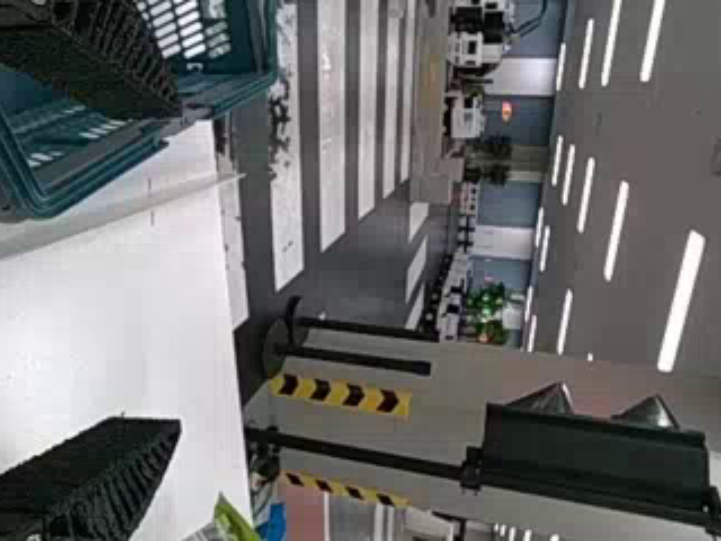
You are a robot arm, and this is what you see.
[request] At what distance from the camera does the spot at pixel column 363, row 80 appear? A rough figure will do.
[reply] 395 centimeters
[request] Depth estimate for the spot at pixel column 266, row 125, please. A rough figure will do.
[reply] 242 centimeters
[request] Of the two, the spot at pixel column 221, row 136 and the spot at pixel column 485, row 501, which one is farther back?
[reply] The spot at pixel column 485, row 501
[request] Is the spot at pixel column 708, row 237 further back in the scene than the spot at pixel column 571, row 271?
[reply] No
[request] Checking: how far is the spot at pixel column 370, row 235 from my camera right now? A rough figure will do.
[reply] 475 centimeters
